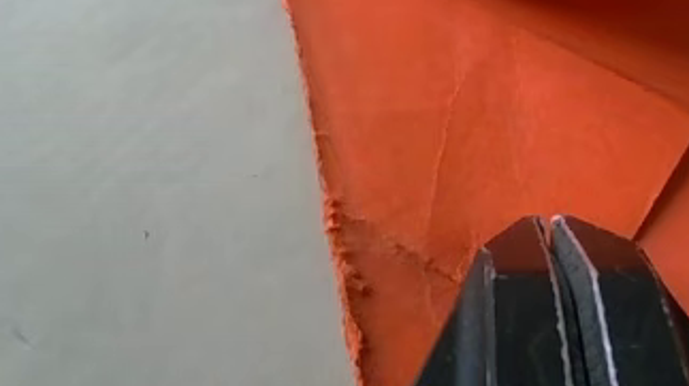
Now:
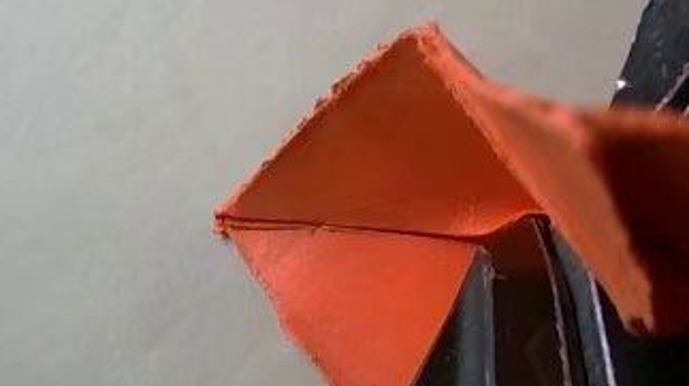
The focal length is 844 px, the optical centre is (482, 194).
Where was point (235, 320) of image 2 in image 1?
[195, 49]
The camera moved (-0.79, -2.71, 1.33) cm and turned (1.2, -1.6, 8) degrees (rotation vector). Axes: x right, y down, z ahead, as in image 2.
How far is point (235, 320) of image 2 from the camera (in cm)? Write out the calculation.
In image 1: (195, 49)
Lens distortion: small
With the camera's turn undone = (195, 49) rotated by (-1.2, 1.6, -8) degrees = (206, 107)
Parallax in y = 107 − 320 = -213 px
Pixels from centre = 107 − 194 = -87 px
Depth = (focal length × move down − pixels from centre × move ahead) ÷ parallax = (844 × (-2.71) − (-87) × 1.33) ÷ (-213) = (-2287.24 − (-115.71)) ÷ (-213) = -2171.53 ÷ (-213) = 10.2 cm
